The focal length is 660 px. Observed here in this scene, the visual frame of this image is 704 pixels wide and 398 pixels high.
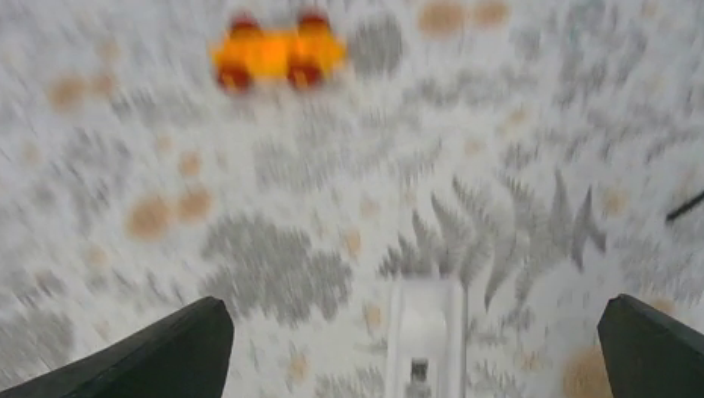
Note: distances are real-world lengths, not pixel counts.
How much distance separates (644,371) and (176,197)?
1.553 feet

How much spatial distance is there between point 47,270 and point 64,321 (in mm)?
52

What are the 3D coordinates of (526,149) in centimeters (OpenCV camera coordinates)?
(12.5, -3.6, 46.2)

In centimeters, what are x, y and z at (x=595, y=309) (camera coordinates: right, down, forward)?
(15.4, 7.0, 39.7)

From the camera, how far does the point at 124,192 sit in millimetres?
565

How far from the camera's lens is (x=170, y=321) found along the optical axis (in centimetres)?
12.8

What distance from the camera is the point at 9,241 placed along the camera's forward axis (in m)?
0.584

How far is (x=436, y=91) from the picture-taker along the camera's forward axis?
50.8cm

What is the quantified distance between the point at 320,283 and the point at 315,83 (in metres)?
0.169

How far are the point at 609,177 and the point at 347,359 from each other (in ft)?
0.708

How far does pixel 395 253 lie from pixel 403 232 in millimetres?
17

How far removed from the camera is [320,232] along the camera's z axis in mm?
488

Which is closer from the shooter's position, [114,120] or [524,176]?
[524,176]

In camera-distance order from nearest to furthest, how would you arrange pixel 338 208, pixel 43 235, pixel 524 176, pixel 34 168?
pixel 524 176, pixel 338 208, pixel 43 235, pixel 34 168

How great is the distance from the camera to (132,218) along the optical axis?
551mm

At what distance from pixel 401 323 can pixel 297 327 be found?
0.077 m

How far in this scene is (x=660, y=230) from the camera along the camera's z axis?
15.94 inches

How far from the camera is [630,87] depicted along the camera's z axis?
455 mm

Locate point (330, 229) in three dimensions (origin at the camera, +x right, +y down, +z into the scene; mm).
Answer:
(-14, 23, 486)

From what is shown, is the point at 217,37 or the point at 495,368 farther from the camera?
the point at 217,37

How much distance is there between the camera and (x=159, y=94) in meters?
0.602

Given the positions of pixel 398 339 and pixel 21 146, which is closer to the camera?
pixel 398 339

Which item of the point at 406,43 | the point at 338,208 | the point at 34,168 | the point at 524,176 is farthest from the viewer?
the point at 34,168
